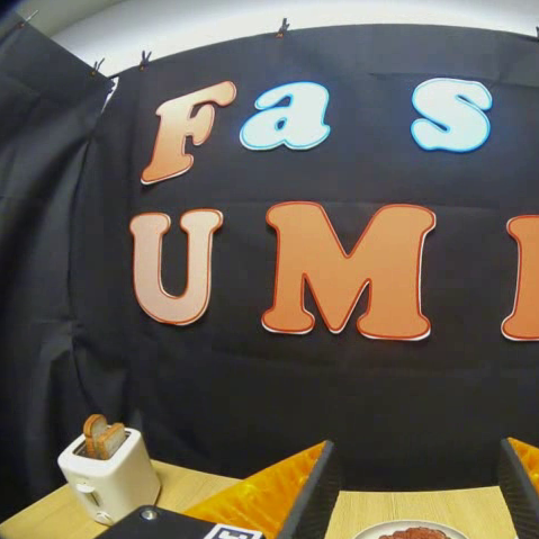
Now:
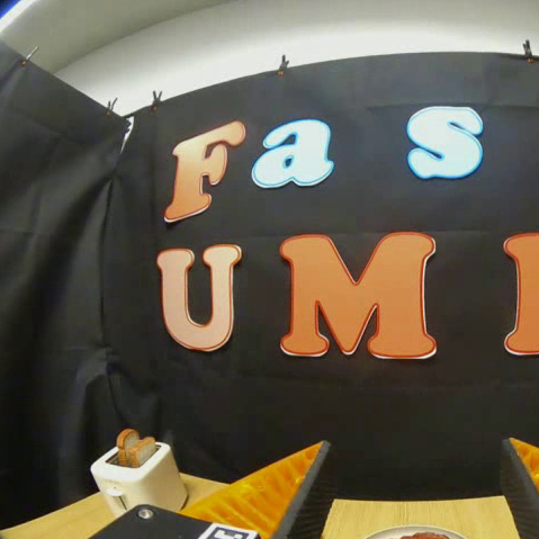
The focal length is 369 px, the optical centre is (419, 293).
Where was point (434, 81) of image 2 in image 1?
[443, 53]
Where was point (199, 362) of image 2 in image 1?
[171, 337]
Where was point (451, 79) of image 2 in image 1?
[461, 53]
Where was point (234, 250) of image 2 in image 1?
[215, 215]
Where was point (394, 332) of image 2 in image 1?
[386, 311]
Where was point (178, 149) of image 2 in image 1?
[162, 108]
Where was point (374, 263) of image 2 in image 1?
[368, 236]
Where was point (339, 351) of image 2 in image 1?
[325, 329]
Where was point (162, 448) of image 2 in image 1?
[132, 435]
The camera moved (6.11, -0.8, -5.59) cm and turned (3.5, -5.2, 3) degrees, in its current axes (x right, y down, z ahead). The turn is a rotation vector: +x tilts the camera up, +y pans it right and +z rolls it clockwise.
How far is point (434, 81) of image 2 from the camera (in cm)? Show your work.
Same point in image 1: (443, 53)
Lens distortion: too large to triangulate
Depth by eye: about 92.4 cm
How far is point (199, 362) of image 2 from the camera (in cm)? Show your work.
Same point in image 1: (171, 337)
Lens distortion: too large to triangulate
Depth by eye: about 91.1 cm
